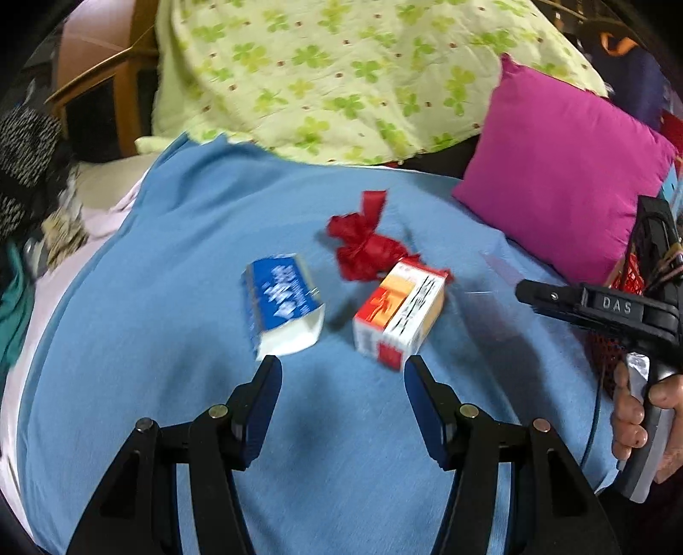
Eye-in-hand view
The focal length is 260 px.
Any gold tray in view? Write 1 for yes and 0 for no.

0

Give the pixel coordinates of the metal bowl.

Not in frame.

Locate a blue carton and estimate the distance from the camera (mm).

(281, 308), 208 millimetres

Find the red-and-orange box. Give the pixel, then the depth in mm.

(401, 316), 192 millimetres

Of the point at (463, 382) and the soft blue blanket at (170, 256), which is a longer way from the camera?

The soft blue blanket at (170, 256).

